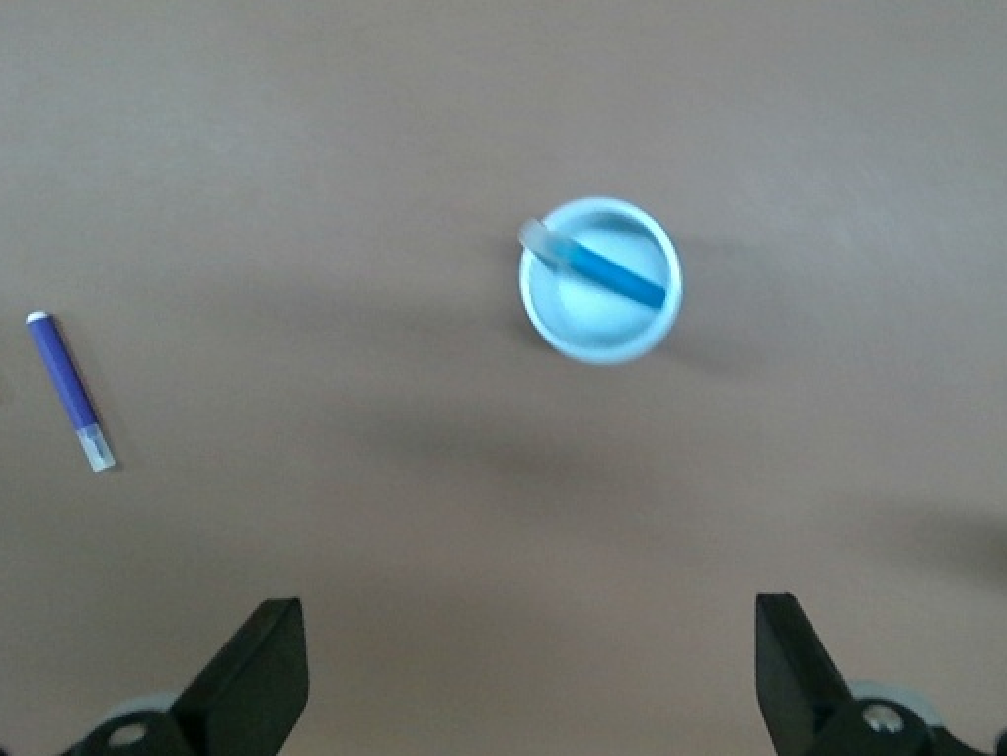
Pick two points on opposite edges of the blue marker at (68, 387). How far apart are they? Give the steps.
True size ~ 13.1 cm
Edges: (36, 313), (104, 468)
Apparent size = sqrt((104 - 36)**2 + (468 - 313)**2) = 169 px
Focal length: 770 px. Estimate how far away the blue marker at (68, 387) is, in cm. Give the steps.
Distance from the camera = focal length * true size / apparent size = 770 * 13.1 / 169 = 59.7 cm
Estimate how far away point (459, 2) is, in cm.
52.0
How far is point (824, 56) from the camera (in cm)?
48.6
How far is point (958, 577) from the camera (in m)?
0.503
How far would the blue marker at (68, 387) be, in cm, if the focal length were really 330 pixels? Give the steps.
Distance from the camera = focal length * true size / apparent size = 330 * 13.1 / 169 = 25.6 cm
